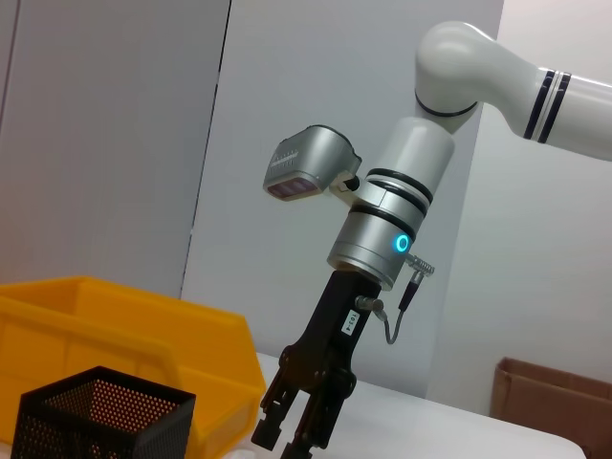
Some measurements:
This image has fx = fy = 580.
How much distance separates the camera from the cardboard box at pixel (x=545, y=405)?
2.36m

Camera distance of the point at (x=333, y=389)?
0.46m

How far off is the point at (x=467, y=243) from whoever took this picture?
2.58m

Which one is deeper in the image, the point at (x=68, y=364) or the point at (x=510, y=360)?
The point at (x=510, y=360)

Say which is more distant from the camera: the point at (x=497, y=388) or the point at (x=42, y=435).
The point at (x=497, y=388)

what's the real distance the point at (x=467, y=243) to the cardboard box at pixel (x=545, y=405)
0.73m

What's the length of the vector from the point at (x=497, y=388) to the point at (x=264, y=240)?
1.90m

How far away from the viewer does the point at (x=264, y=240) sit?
0.90m

